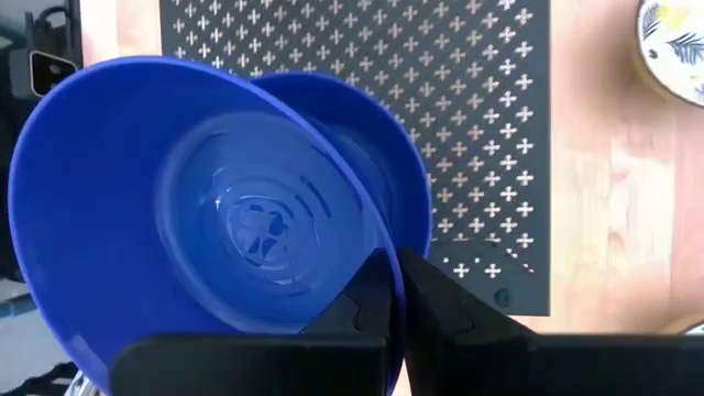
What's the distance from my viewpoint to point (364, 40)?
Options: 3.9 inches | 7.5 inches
7.5 inches
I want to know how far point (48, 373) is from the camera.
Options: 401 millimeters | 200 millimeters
401 millimeters
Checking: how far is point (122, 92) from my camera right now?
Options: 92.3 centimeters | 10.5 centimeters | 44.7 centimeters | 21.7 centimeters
10.5 centimeters
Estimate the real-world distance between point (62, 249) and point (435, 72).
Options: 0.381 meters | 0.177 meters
0.177 meters
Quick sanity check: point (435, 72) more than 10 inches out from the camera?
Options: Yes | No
No
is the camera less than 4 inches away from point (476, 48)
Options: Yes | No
No
